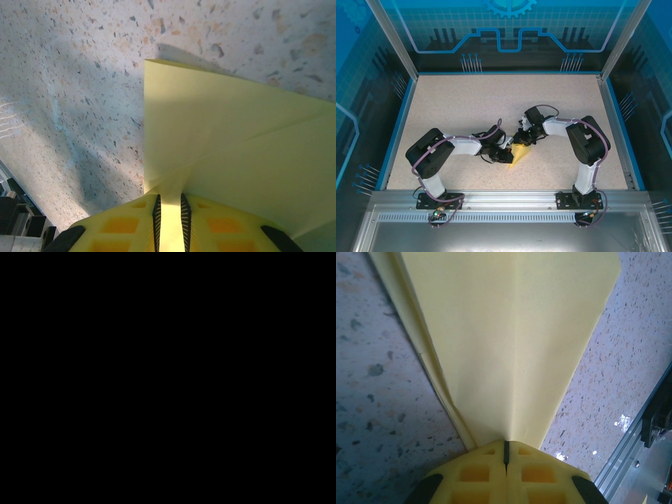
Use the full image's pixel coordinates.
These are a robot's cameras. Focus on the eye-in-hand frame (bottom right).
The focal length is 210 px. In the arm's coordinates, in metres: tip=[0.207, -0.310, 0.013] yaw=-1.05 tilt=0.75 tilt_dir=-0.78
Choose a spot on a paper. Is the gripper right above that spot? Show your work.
Paper: pixel (515, 341)
Where the gripper would land: (501, 449)
Error right in the image ≈ 0.006 m
Error up in the image ≈ 0.049 m
Image right, in the arm's axes = (cos(yaw), sin(yaw)) = (cos(-1.05), sin(-1.05)) = (0.498, -0.867)
Image up, in the arm's axes = (-sin(yaw), cos(yaw)) = (0.867, 0.498)
Move = error right · image right + error up · image up = 0.006 · (0.498, -0.867) + 0.049 · (0.867, 0.498) = (0.045, 0.019) m
Goal = tip + move = (0.207, -0.310) + (0.045, 0.019) = (0.252, -0.291) m
Distance to move = √(0.045² + 0.019²) = 0.049 m
Lined up (within 0.02 m)? 0.049 ≥ 0.02, so no
